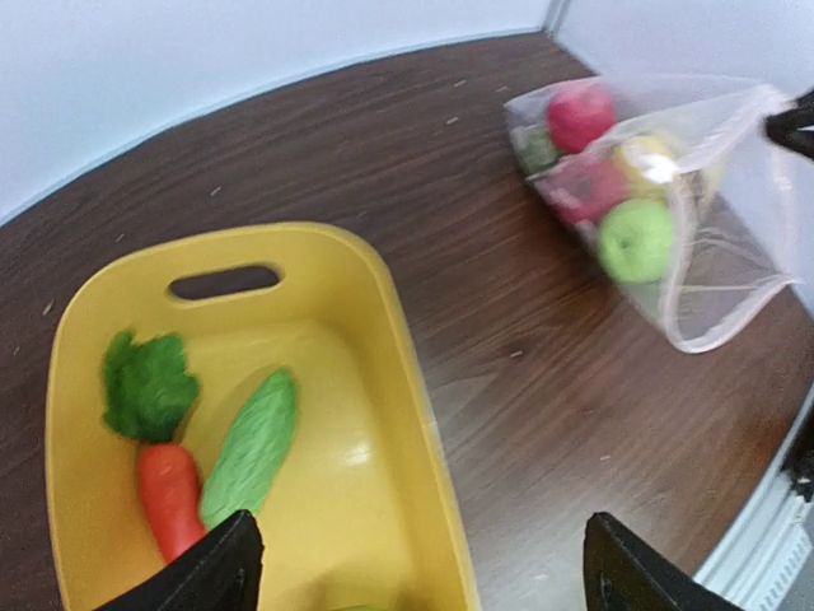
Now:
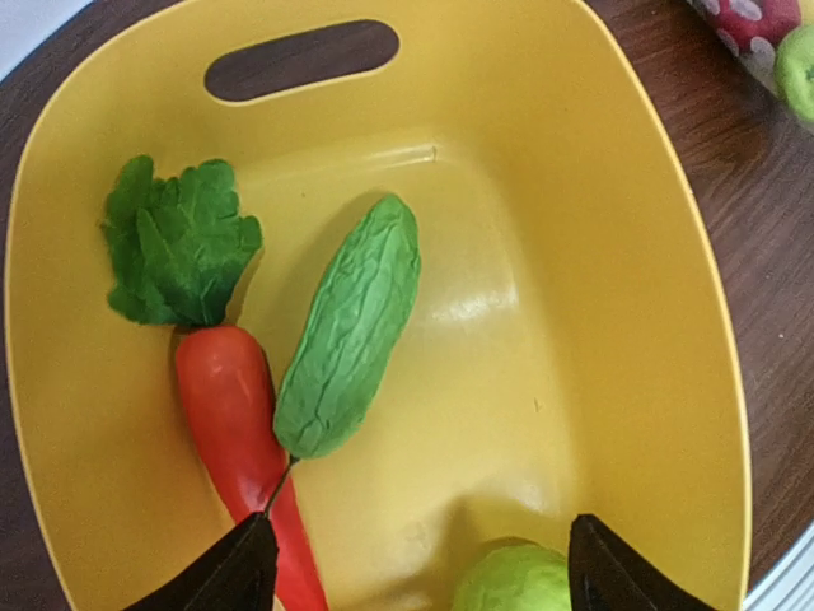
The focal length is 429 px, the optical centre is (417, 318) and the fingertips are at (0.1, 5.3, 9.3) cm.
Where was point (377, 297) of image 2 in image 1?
[265, 434]
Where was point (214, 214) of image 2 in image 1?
[168, 371]
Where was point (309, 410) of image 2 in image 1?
[220, 501]
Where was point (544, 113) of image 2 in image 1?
[368, 320]
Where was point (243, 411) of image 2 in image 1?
[178, 498]
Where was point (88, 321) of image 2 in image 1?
[88, 429]
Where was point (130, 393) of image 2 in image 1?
[110, 477]
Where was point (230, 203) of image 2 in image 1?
[179, 364]
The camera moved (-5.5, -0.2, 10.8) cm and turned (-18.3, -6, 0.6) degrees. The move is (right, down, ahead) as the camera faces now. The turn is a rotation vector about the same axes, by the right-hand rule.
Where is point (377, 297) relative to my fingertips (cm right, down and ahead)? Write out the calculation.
In image 1: (265, 434)
Lens distortion: too large to triangulate
Depth ≈ 17.7 cm
Right of the camera = (x - centre x) · depth / focal length = (377 - 417) · 17.7 / 429 = -1.7 cm
Down from the camera = (y - centre y) · depth / focal length = (297 - 318) · 17.7 / 429 = -0.9 cm
From the fingertips = (right, down, depth) - fingertips = (-1.7, -0.9, 17.7) - (0.1, 5.3, 9.3) = (-1.8, -6.2, 8.4) cm
Would closing now pinch that exact spot? no
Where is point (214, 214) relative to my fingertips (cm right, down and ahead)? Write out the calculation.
In image 1: (168, 371)
Lens distortion: too large to triangulate
Depth ≈ 19.8 cm
Right of the camera ≈ -10.4 cm
Down from the camera ≈ -5.3 cm
From the fingertips = (right, down, depth) - fingertips = (-10.4, -5.3, 19.8) - (0.1, 5.3, 9.3) = (-10.5, -10.6, 10.5) cm
Would closing now pinch that exact spot? no
